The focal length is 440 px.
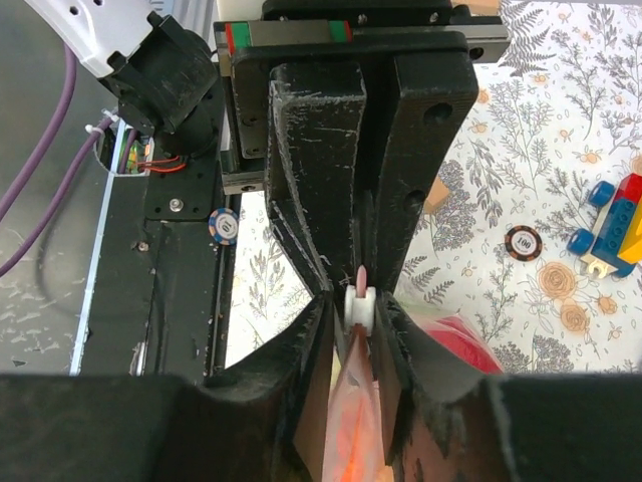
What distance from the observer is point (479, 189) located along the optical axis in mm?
467

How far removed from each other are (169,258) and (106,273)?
63mm

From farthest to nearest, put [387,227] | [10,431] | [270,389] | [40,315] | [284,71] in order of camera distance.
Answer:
1. [40,315]
2. [387,227]
3. [284,71]
4. [270,389]
5. [10,431]

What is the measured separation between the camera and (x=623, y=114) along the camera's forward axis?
0.49m

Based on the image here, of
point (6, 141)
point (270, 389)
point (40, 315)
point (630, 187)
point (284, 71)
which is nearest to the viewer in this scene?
point (270, 389)

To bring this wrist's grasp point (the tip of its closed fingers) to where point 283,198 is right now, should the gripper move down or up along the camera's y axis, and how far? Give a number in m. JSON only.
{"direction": "up", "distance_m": 0.036}

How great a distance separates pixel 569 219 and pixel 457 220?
12.3 centimetres

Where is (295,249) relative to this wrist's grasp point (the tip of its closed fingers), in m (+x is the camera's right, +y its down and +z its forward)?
(-0.022, -0.016, 0.036)

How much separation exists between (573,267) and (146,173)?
47.0 centimetres

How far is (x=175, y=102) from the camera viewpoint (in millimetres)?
381

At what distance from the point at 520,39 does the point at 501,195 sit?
0.726 ft

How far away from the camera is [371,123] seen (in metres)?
0.12

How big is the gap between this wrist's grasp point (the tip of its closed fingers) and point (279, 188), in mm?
49

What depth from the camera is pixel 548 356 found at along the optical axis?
0.41m

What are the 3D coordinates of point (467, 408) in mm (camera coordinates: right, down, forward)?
(14, 15, 39)

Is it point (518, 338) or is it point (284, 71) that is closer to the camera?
point (284, 71)

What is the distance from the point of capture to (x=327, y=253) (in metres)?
0.14

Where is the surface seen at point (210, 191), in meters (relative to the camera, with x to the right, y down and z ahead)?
(-0.117, -0.053, 0.475)

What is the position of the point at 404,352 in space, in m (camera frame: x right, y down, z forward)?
(0.017, 0.023, 0.088)

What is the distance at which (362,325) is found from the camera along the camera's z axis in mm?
149

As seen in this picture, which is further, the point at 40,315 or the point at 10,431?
the point at 40,315

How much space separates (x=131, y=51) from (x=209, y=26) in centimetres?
23.1

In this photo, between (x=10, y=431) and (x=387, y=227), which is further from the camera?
(x=387, y=227)

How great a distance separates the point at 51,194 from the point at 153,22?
236 mm

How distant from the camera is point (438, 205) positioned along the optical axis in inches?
17.87

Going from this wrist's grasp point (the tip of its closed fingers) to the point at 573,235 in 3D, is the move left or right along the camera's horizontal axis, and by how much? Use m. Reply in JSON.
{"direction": "right", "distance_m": 0.259}

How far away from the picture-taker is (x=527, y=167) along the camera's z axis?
47.3cm
